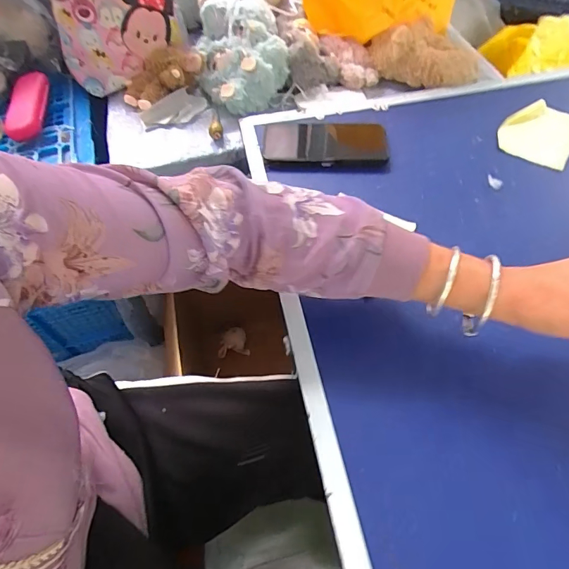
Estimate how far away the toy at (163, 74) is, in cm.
64.7
